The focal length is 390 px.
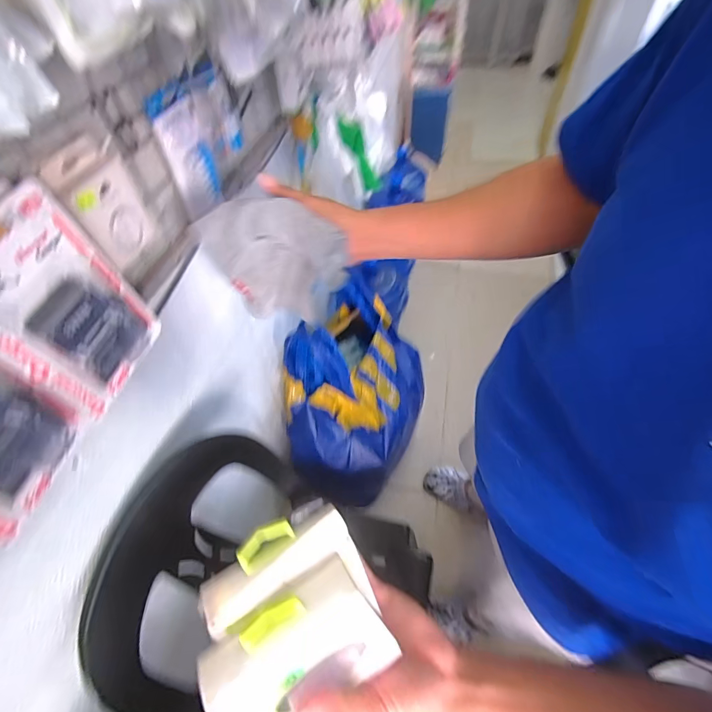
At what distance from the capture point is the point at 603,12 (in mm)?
1730

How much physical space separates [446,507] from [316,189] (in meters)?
1.04

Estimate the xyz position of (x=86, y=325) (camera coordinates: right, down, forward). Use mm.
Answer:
(-227, -26, 326)

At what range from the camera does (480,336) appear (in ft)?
5.42

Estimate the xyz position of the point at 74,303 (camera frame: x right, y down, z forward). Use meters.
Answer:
(-0.230, -0.043, 0.316)

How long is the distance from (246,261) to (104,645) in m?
0.52

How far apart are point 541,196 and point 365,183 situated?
77.6cm

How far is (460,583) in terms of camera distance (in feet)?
3.63

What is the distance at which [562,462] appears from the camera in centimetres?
26.0

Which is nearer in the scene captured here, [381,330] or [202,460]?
[202,460]

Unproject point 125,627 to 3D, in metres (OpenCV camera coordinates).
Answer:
(-0.314, 0.369, 0.527)

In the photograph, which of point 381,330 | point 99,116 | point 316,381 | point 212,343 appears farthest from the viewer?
point 381,330

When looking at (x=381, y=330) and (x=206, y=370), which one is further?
(x=381, y=330)

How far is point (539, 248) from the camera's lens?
0.42 metres

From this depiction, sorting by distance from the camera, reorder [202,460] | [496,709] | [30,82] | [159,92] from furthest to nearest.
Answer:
[202,460]
[159,92]
[496,709]
[30,82]

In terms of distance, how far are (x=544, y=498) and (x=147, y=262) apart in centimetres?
54.3

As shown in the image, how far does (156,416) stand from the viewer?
1.952 ft

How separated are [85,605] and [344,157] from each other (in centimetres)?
98.8

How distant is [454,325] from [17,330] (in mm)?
1508

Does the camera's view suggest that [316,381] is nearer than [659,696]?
No

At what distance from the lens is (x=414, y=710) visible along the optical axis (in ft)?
0.90

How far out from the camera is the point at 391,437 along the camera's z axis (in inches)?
42.89

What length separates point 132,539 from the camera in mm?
558
